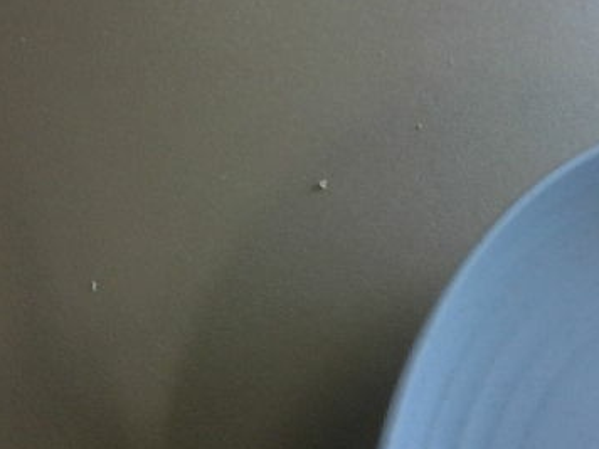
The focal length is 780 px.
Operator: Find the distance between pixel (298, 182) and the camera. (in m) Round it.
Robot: approx. 0.20m
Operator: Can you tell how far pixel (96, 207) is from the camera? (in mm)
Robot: approx. 182mm
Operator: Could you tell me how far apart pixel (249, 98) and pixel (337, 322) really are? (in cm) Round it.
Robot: approx. 6cm
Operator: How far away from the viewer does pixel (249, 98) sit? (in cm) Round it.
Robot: approx. 20cm
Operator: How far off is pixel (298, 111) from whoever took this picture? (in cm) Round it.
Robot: approx. 21cm
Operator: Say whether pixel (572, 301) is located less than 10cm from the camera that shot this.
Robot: no
